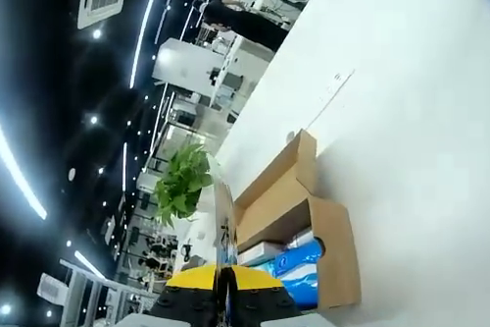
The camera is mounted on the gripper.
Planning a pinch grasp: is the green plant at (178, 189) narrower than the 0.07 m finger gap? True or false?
false
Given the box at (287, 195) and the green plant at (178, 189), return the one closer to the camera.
The box is the nearer one.
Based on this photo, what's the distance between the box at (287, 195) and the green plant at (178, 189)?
The distance is about 54.1 cm.
